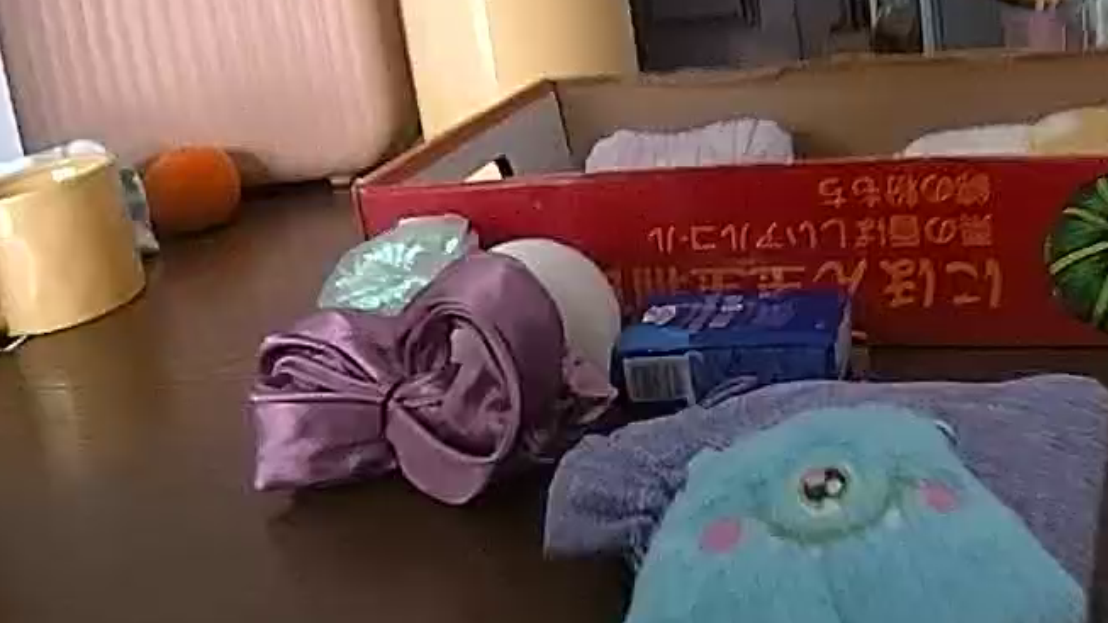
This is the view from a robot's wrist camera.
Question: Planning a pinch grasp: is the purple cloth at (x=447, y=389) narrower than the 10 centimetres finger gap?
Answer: yes

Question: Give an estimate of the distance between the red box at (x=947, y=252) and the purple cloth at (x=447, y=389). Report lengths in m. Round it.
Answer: approx. 0.18 metres

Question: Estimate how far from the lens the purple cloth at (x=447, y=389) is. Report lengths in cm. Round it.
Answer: approx. 36 centimetres

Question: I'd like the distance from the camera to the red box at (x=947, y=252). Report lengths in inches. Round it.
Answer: approx. 16 inches

